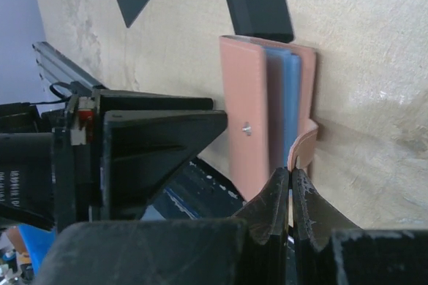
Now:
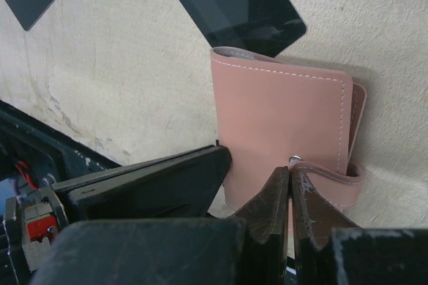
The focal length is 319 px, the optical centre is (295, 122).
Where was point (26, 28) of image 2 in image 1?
[128, 26]
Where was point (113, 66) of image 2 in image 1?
[177, 51]
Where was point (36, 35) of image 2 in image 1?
[133, 30]
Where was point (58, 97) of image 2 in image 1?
[139, 80]
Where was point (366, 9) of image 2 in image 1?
out of view
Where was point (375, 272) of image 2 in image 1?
on the gripper
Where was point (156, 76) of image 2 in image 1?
[203, 56]
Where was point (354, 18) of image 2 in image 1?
out of view
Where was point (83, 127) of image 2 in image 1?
hidden
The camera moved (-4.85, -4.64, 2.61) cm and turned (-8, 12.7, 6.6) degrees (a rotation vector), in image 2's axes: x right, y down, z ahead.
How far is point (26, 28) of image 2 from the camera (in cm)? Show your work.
Match in image 1: (128, 26)
Lens distortion: too large to triangulate
Depth by eye ~ 24.6 cm
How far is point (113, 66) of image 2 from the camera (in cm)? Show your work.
Match in image 1: (177, 51)
Lens distortion: small
Corrected for the turn = (177, 51) rotated by (8, -12.7, -6.6) degrees = (68, 11)
Disparity in y = 11 - 66 = -55 px
Pixels from centre = 11 - 122 = -111 px
Depth = (focal length * move down - pixels from centre * move ahead) / disparity = (319 * (-4.64) - (-111) * 2.61) / (-55) = (-1480.16 - (-289.71)) / (-55) = -1190.45 / (-55) = 21.6 cm
